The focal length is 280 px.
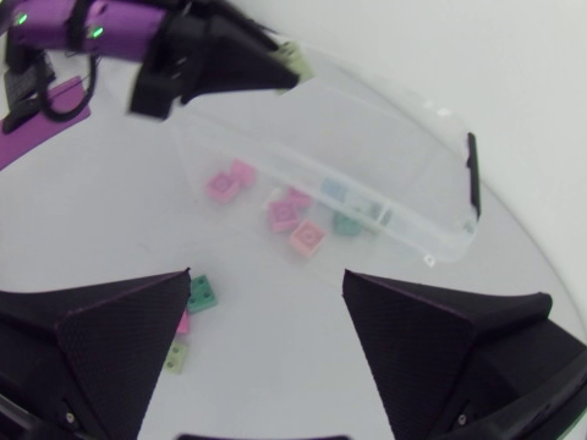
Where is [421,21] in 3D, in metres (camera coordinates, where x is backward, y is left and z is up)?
(-0.399, -0.261, 0.380)

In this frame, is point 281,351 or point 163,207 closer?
point 281,351

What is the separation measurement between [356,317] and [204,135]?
0.151 meters

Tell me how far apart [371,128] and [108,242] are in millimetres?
353

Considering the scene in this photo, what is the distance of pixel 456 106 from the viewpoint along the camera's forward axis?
1.486ft

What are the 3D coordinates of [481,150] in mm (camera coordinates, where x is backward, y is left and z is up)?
(-457, -383, 132)

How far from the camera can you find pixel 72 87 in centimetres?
45.2

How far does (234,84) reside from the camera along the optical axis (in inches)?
5.68

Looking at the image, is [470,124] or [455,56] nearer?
[455,56]

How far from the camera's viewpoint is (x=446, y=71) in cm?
42.6

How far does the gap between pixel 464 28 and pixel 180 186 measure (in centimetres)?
55.8

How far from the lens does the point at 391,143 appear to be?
30.6cm

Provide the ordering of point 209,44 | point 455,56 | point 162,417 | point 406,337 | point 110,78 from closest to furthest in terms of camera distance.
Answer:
1. point 406,337
2. point 209,44
3. point 162,417
4. point 455,56
5. point 110,78

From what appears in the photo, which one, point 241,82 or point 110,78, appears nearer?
point 241,82

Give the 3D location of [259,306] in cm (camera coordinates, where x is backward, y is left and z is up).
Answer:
(-29.1, 3.5, -9.4)

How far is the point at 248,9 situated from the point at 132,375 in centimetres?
100.2

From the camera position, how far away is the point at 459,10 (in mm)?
326

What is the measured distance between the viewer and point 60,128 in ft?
1.256

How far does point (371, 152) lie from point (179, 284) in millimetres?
293

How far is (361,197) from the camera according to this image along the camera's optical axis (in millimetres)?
159

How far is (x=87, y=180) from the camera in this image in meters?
0.336

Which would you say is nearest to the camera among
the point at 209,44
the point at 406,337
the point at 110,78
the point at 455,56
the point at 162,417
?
the point at 406,337

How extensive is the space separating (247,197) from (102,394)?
32.9 cm
